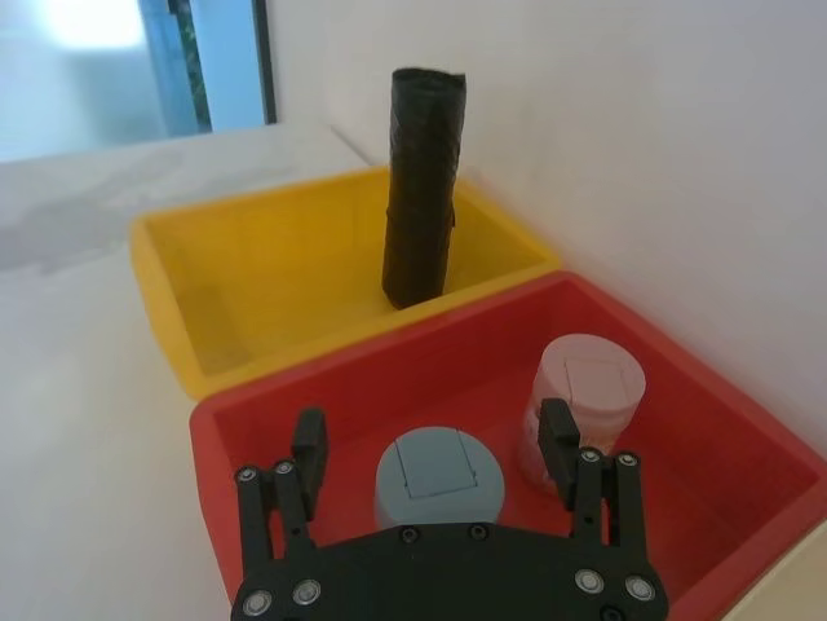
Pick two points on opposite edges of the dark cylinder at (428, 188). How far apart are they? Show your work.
Real span ≈ 4.0 cm
Endpoints: (391, 187), (453, 190)
Apparent span = √((453 − 391)² + (190 − 187)²) = 62 px
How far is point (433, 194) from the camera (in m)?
0.32
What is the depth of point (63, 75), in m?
1.71
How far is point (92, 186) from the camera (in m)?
0.50
